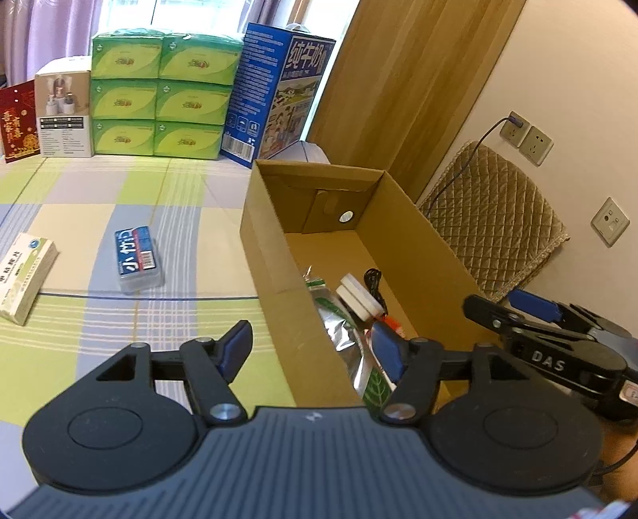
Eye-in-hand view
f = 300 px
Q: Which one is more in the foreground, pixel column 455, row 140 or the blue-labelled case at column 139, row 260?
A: The blue-labelled case at column 139, row 260
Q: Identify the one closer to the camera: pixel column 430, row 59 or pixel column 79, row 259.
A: Pixel column 79, row 259
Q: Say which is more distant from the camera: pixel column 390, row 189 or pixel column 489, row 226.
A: Pixel column 489, row 226
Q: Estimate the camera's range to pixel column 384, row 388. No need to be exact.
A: Approx. 26 centimetres
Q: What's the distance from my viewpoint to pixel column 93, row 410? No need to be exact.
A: Approx. 5 centimetres
